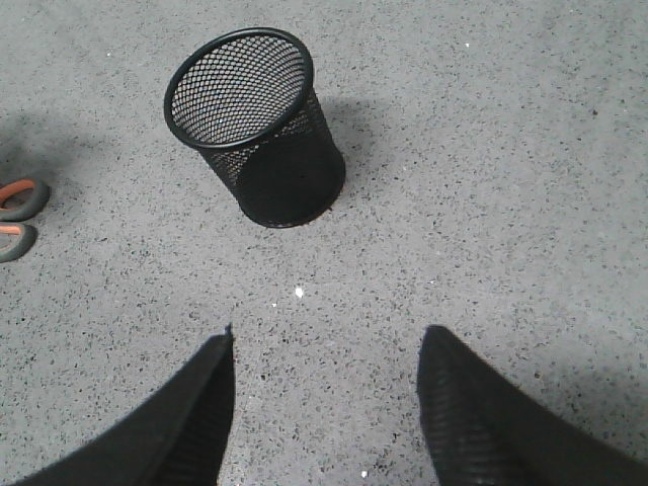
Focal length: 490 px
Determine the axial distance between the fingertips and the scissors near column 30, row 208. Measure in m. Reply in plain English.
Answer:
The fingertips would come level with the scissors near column 30, row 208 after a forward move of 0.291 m.
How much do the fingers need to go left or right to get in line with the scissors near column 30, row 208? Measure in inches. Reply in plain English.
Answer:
Laterally, the scissors near column 30, row 208 lies away from the gripper tips by 9.3 in to the left.
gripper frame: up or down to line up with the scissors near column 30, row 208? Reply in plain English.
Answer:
In the gripper frame, the vertical direction toward the scissors near column 30, row 208 is down.
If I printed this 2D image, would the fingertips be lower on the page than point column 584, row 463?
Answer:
No.
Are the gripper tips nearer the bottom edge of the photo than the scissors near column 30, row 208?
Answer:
Yes.
